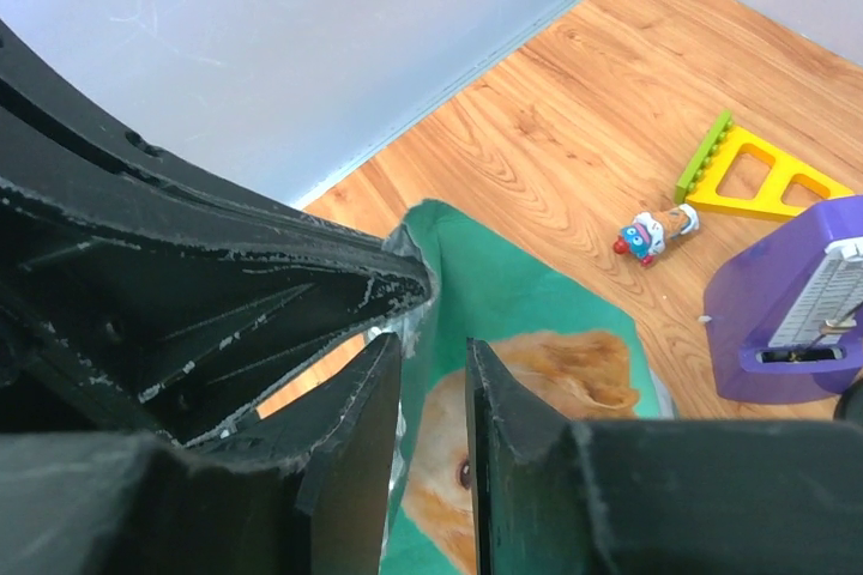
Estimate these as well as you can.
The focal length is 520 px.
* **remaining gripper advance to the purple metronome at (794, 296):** 11.1 centimeters
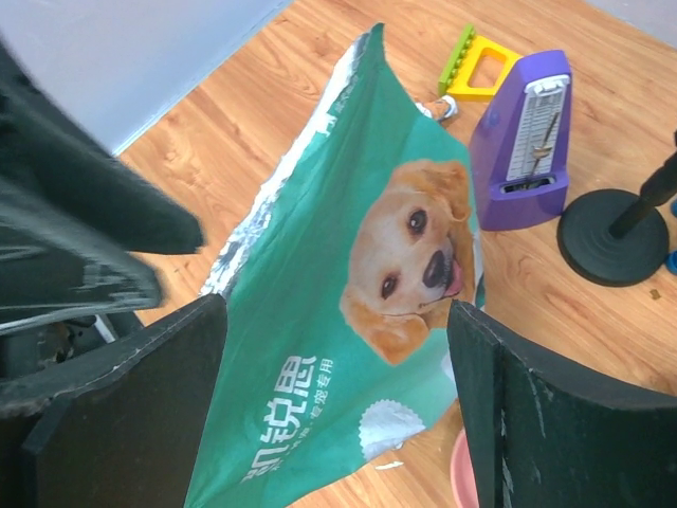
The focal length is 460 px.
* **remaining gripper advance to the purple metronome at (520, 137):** 25.4 centimeters
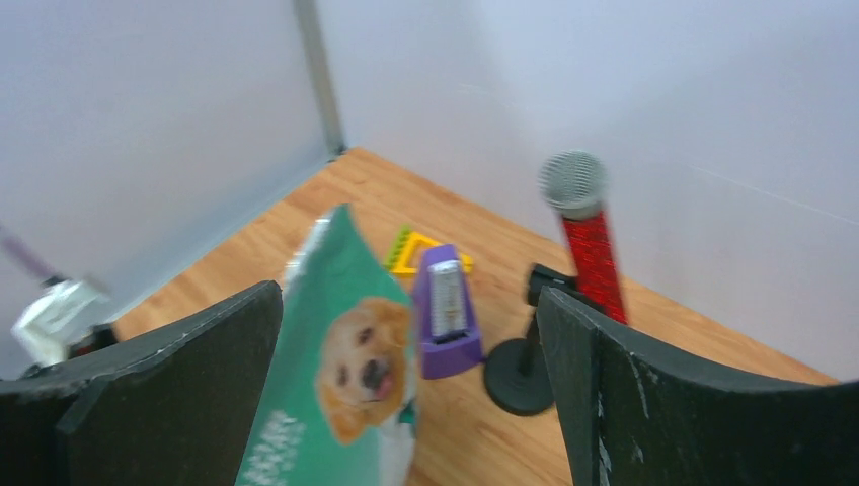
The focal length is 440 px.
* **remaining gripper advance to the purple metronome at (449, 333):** 19.3 centimeters
